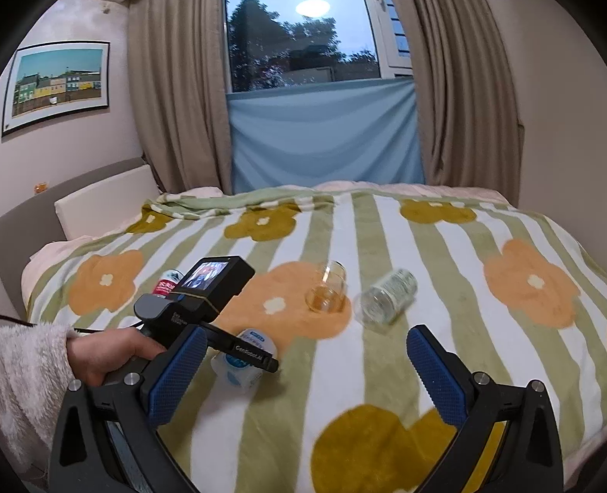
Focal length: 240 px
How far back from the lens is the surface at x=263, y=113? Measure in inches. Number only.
44.3
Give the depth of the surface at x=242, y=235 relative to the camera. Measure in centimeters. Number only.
70.5
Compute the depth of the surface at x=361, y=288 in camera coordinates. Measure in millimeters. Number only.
430
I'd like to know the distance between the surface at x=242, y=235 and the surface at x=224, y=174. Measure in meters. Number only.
0.655
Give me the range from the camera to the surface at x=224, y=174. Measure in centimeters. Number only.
119.9
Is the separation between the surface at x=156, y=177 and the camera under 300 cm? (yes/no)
Yes
